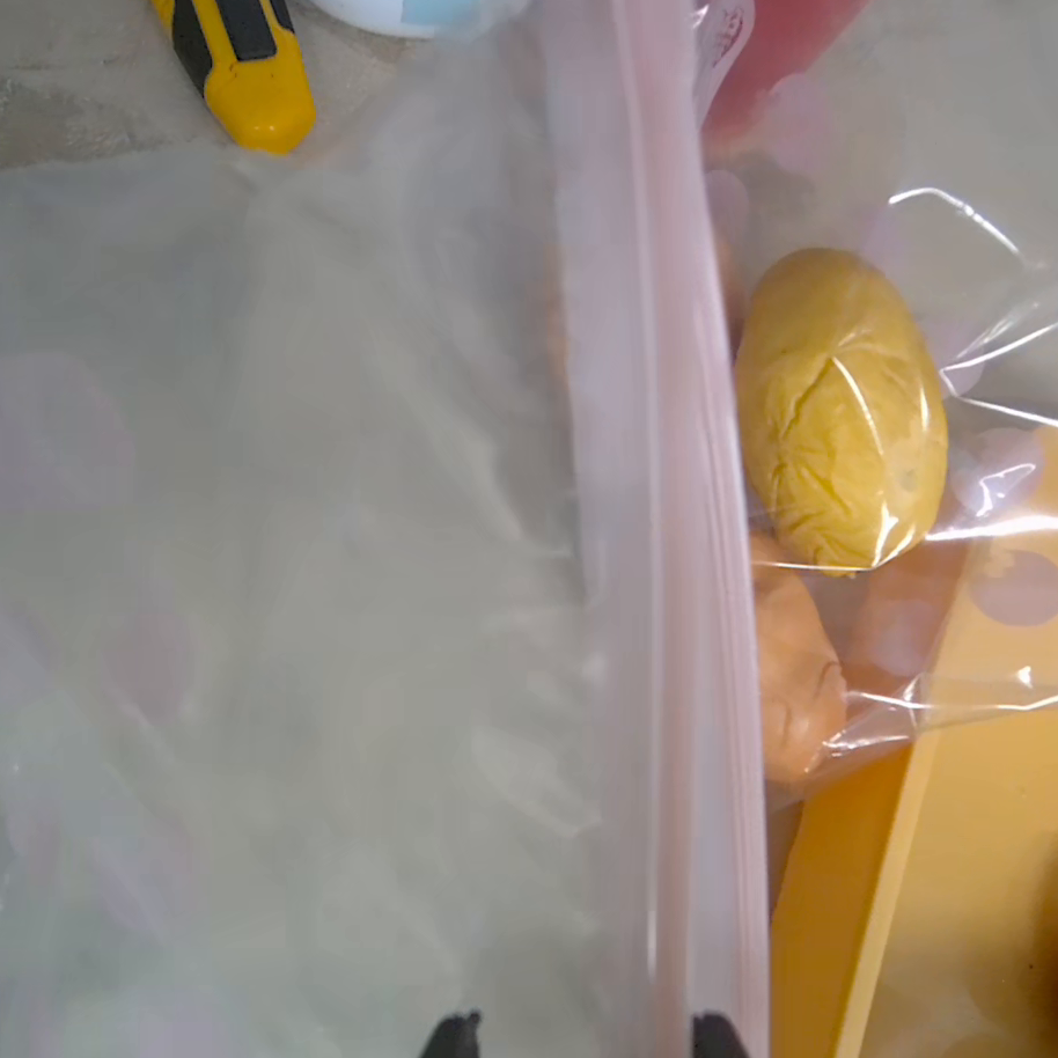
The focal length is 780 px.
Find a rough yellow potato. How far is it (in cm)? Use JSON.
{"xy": [800, 674], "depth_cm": 23.1}
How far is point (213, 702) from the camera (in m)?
0.230
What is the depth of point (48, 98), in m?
0.225
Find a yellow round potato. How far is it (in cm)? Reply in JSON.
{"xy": [839, 389], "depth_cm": 21.1}
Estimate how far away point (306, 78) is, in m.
0.239
